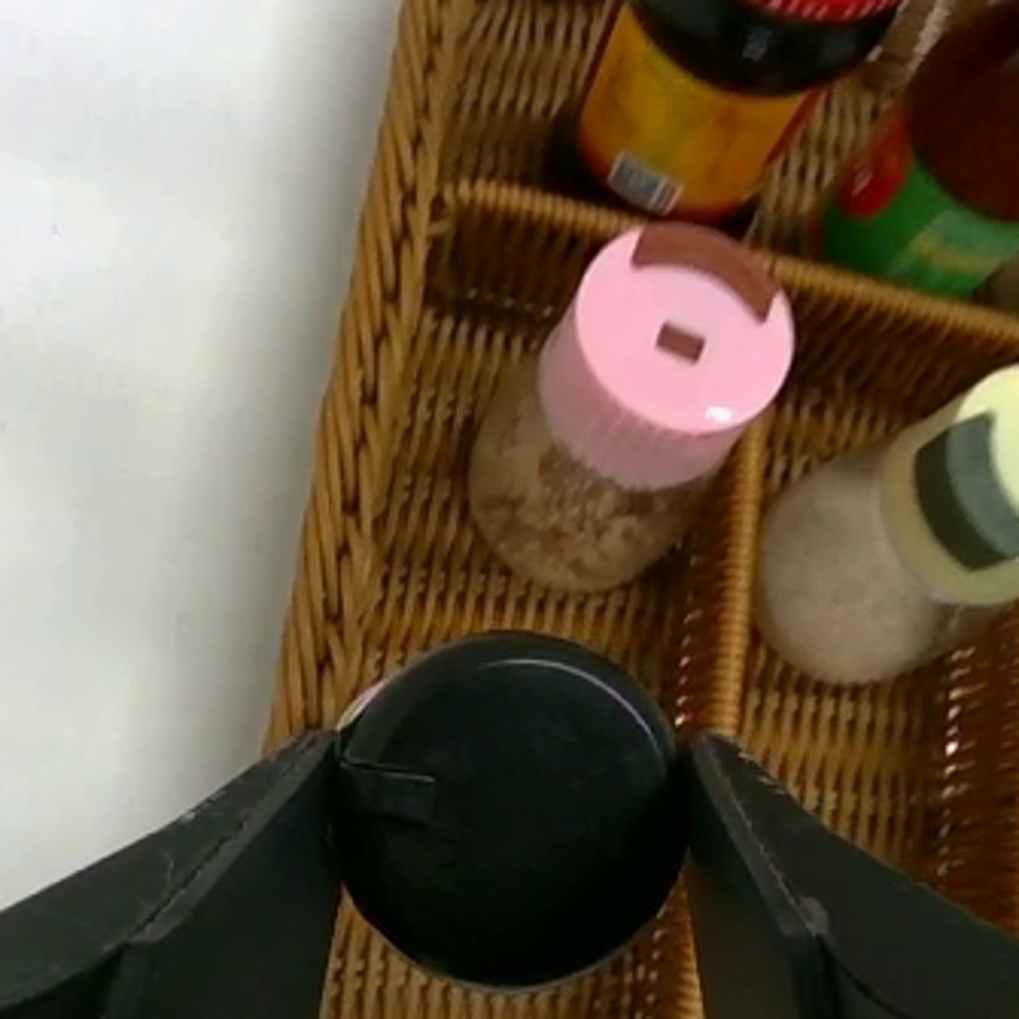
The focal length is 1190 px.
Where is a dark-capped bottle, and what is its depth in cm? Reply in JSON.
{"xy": [506, 807], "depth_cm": 13.2}
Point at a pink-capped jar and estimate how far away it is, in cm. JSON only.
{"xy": [664, 360], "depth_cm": 24.1}
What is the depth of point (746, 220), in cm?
33.8
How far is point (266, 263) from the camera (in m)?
0.350
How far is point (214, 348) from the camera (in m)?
0.342
